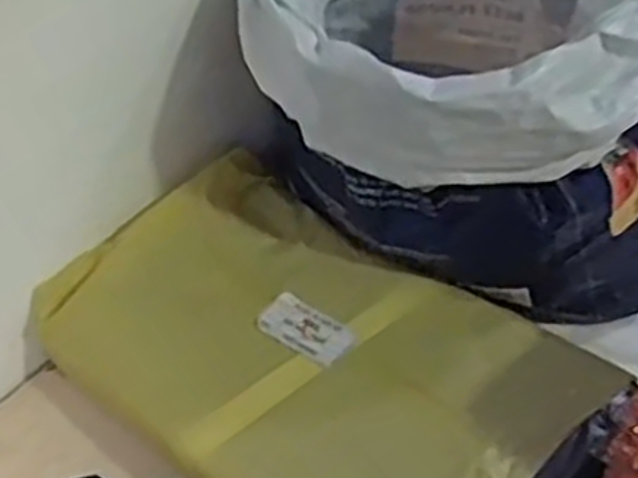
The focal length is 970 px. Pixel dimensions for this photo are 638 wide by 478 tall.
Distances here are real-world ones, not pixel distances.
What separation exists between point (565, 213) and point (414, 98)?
0.16 m

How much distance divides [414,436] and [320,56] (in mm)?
268

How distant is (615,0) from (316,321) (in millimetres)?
314

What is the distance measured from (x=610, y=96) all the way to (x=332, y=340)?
26.1 centimetres

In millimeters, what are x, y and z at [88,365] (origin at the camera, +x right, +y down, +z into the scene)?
(-184, 101, 759)

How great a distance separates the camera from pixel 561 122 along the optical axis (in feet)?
2.10

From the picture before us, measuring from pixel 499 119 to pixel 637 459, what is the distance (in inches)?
8.84

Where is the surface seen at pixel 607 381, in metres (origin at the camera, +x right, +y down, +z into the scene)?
(0.205, 0.103, 0.714)

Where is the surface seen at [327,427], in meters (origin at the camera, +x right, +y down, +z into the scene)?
(0.005, 0.133, 0.686)

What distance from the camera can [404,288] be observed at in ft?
2.51

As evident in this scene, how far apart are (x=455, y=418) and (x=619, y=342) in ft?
0.60

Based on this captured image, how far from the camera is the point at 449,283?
2.559ft

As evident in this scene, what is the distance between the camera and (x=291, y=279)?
0.78 meters

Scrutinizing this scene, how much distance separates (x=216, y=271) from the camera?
0.78 metres

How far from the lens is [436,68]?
0.99 m

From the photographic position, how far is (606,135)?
662 millimetres

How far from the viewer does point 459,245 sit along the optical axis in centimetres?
74.7

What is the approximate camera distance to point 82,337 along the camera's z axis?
0.76 m
